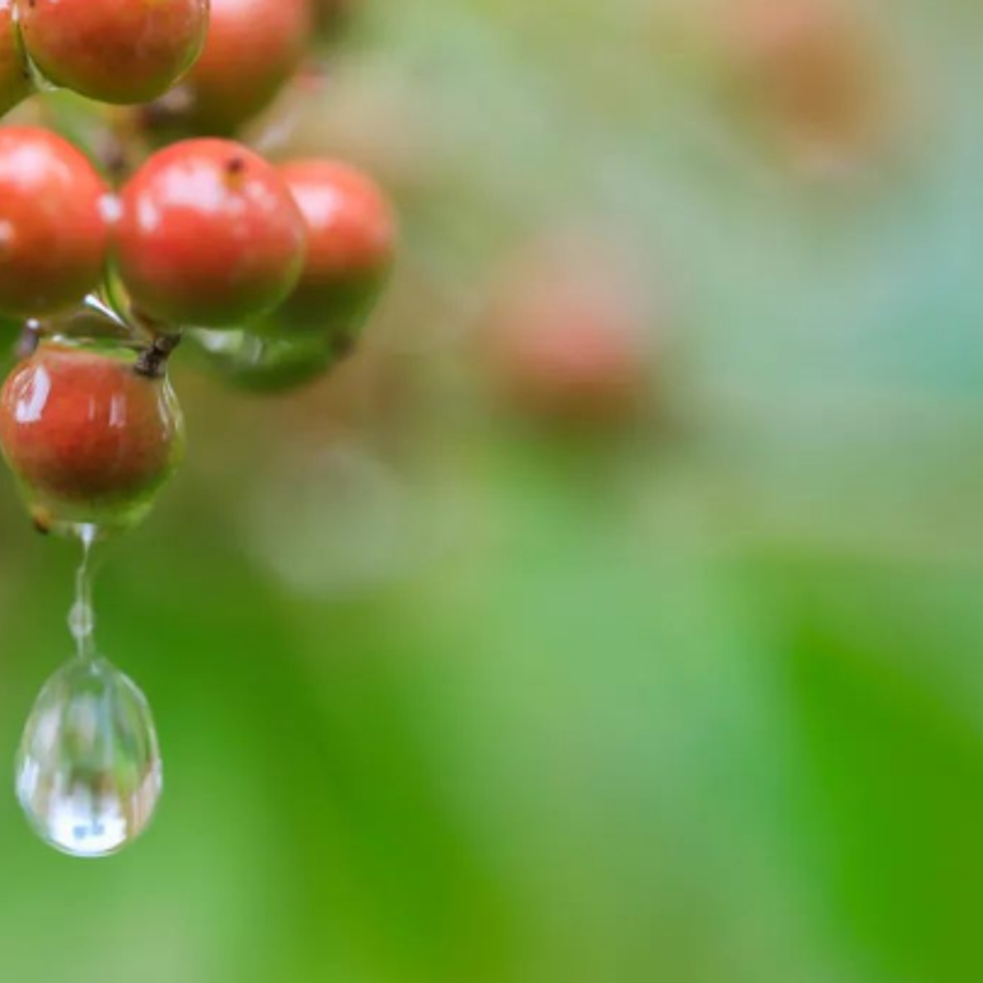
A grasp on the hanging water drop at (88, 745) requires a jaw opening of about 0.005 meters.
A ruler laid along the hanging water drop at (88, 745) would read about 0.012 meters.
